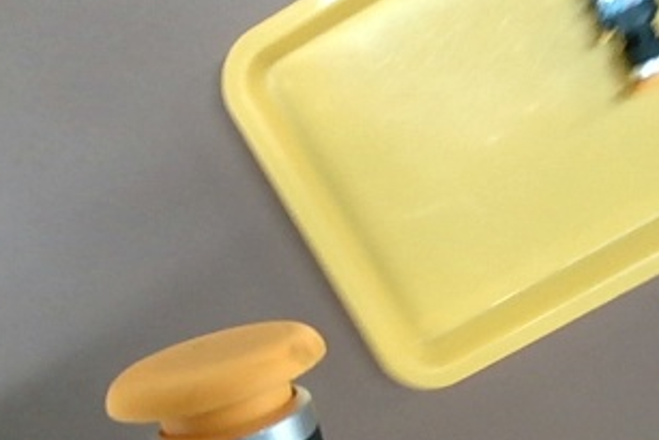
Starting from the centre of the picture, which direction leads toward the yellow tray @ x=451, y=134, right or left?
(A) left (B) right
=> B
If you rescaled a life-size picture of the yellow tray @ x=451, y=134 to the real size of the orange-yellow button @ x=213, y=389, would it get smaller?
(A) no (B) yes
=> B
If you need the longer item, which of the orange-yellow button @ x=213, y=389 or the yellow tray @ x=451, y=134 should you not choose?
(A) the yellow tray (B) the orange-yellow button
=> B
